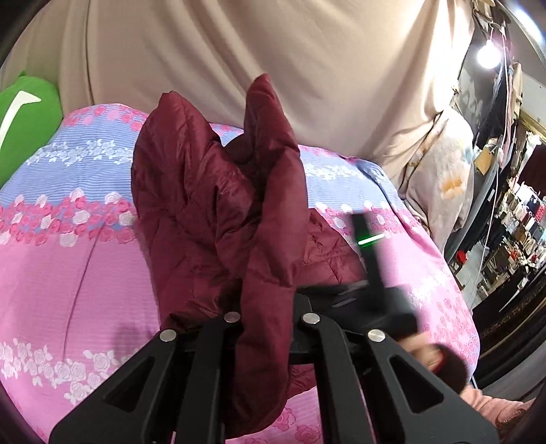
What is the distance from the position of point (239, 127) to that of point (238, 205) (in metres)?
0.544

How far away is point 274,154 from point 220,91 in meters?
0.482

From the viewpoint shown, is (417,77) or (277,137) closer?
(277,137)

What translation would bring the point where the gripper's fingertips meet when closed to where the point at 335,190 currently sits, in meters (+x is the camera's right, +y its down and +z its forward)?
(0.189, -0.131, 0.469)

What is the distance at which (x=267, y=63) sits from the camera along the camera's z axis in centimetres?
42.1

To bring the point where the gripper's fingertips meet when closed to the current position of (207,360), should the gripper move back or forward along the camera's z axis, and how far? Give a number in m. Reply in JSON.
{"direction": "back", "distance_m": 0.075}

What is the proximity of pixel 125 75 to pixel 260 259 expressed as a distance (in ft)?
1.980

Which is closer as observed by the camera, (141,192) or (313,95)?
(141,192)

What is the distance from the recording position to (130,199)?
0.331m

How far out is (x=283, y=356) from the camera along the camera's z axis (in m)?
0.066

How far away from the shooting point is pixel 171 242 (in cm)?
17.1

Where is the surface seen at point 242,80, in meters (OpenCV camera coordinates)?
(-0.078, -0.373, 0.453)

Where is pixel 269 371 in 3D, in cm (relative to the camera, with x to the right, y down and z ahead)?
(-0.1, 5.6, 6.4)

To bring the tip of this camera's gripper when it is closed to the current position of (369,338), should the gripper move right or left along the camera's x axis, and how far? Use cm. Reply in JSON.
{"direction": "right", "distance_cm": 3.8}

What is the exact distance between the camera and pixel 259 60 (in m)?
0.412

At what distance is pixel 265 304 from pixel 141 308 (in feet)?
0.725

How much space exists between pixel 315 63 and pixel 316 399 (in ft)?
2.291

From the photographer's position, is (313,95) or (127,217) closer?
(127,217)

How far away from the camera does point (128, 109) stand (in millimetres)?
403

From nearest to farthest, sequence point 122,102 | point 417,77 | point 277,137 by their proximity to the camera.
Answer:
point 277,137
point 122,102
point 417,77

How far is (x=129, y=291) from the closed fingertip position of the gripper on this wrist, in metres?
0.214

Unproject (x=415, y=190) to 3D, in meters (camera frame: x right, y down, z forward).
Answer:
(0.584, -0.131, 0.702)

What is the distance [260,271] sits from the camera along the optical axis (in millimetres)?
92

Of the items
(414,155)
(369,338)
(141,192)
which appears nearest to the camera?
(369,338)

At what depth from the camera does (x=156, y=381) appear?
42mm

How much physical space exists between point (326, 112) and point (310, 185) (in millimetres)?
266

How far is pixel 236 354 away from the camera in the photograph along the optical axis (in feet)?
0.223
